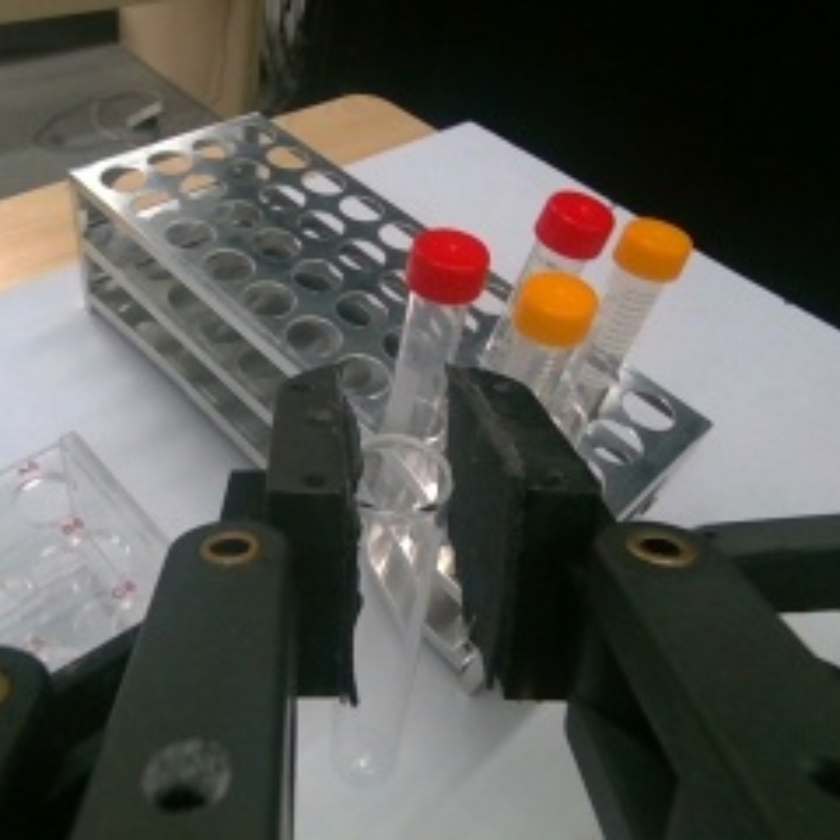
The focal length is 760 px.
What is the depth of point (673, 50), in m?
0.923
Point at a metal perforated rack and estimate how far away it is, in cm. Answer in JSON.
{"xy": [243, 243], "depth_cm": 28.8}
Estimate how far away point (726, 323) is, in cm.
42.2
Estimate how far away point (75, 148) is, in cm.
174.1
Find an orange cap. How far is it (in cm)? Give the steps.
Pixel: (656, 246)
Opposite edges: (625, 235), (684, 265)
Apparent size = √((684 - 625)² + (265 - 235)²) = 66 px
True size ≈ 2.0 cm
Depth = focal length × true size / apparent size = 760 × 2.0 / 66 = 23.0 cm
